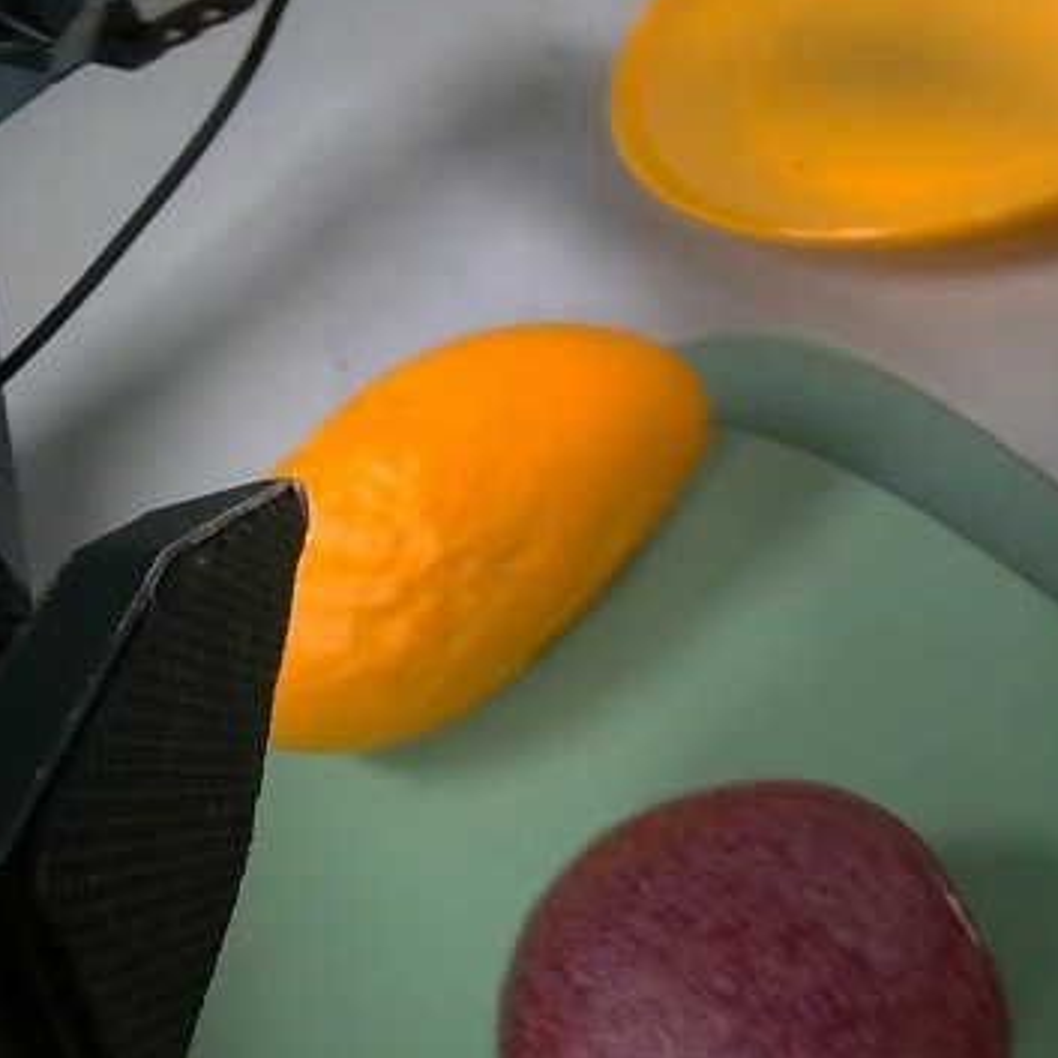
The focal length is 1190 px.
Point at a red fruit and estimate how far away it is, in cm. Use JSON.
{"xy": [753, 981], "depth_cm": 13.2}
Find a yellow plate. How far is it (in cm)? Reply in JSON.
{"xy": [1002, 1], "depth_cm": 31.0}
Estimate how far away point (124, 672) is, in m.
0.066
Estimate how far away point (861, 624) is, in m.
0.206
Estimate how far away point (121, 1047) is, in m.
0.064
